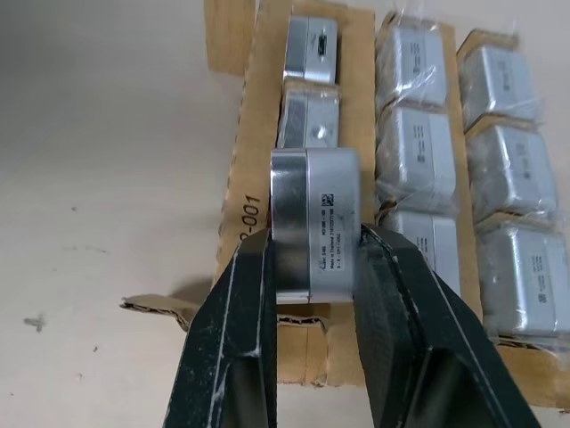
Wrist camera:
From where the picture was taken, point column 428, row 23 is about 169 mm away.
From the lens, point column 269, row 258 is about 81 mm away.
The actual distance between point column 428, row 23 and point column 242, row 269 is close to 161 mm.
